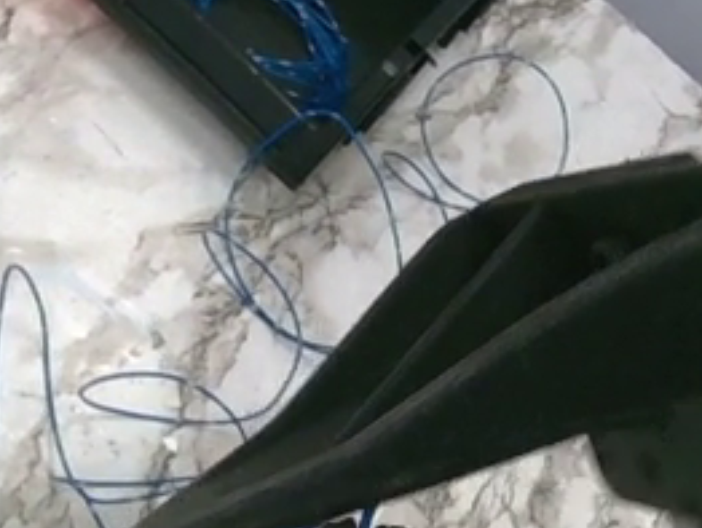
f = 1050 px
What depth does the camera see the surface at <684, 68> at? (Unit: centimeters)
68.1 centimeters.
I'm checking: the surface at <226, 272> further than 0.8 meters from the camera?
No.
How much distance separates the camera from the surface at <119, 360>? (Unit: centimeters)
43.0 centimeters.
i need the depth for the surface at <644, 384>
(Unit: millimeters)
118 millimeters.
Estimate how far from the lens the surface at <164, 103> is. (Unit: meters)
0.489 meters.
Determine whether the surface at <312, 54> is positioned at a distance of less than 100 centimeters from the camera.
Yes.
